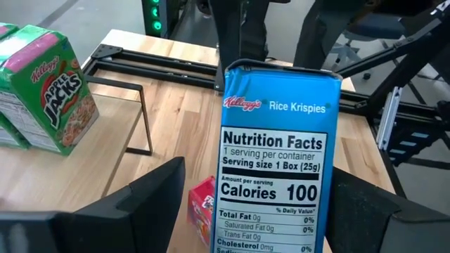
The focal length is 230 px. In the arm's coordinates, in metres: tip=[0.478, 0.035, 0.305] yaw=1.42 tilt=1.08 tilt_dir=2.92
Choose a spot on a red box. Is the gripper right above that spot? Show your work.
Red box: pixel (200, 199)
Spot straight below the gripper: (247, 168)
Error right in the image ≈ -0.020 m
Error up in the image ≈ 0.066 m (as if seen from straight overhead; perspective puts the point's pixel below the landing spot)
Image right, in the arm's axes = (cos(yaw), sin(yaw)) = (cos(1.42), sin(1.42)) = (0.150, 0.989)
Image up, in the arm's axes = (-sin(yaw), cos(yaw)) = (-0.989, 0.150)
Move = error right × image right + error up × image up = -0.020 × (0.150, 0.989) + 0.066 × (-0.989, 0.150) = (-0.068, -0.010) m
Goal = tip + move = (0.478, 0.035) + (-0.068, -0.010) = (0.410, 0.025) m
Distance to move = √((-0.068)² + (-0.010)²) = 0.069 m
Lined up (within 0.02 m)? 0.069 ≥ 0.02, so no
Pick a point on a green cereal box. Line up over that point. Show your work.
Green cereal box: pixel (47, 102)
Spot straight below the gripper: (247, 168)
Error right in the image ≈ -0.177 m
Error up in the image ≈ 0.108 m
Image right, in the arm's axes = (cos(yaw), sin(yaw)) = (cos(1.42), sin(1.42)) = (0.150, 0.989)
Image up, in the arm's axes = (-sin(yaw), cos(yaw)) = (-0.989, 0.150)
Move = error right × image right + error up × image up = -0.177 × (0.150, 0.989) + 0.108 × (-0.989, 0.150) = (-0.133, -0.159) m
Goal = tip + move = (0.478, 0.035) + (-0.133, -0.159) = (0.345, -0.124) m
Distance to move = √((-0.133)² + (-0.159)²) = 0.207 m
Lined up before moving (within 0.02 m)? 0.207 ≥ 0.02, so no
